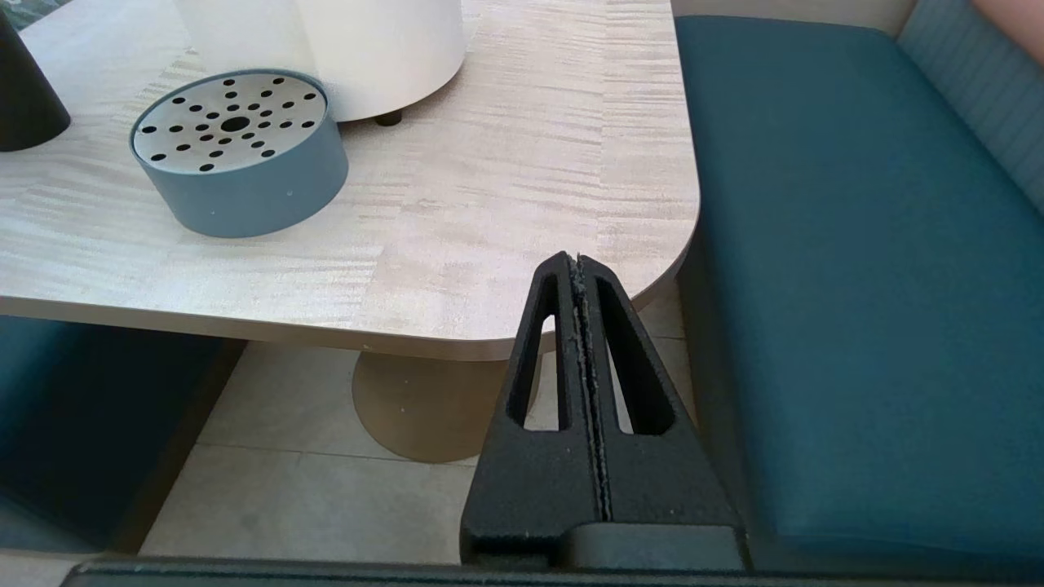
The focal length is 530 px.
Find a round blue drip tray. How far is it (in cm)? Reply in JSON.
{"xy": [236, 150], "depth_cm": 31.4}
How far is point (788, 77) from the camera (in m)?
1.052
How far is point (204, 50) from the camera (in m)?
0.374
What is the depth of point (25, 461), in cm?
63.5
